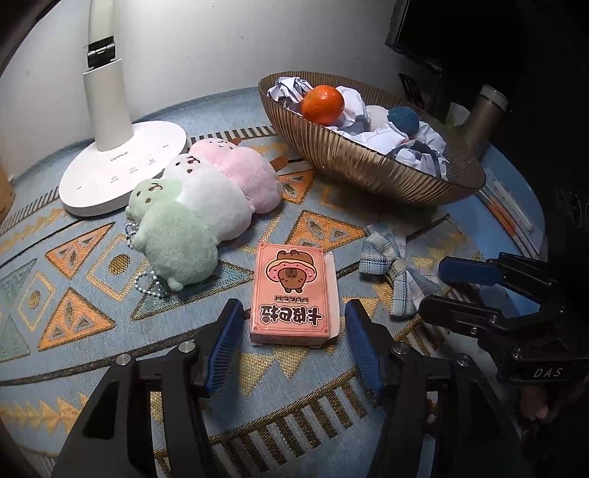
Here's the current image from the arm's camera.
Prompt: does the point at (275, 346) exceed 5 cm in distance from the camera
Response: Yep.

Prompt: what's the real distance the point at (296, 263) to the point at (459, 149)
Response: 27.4 cm.

Prompt: Does the point at (296, 263) lie beyond 30 cm of the camera?
Response: Nope.

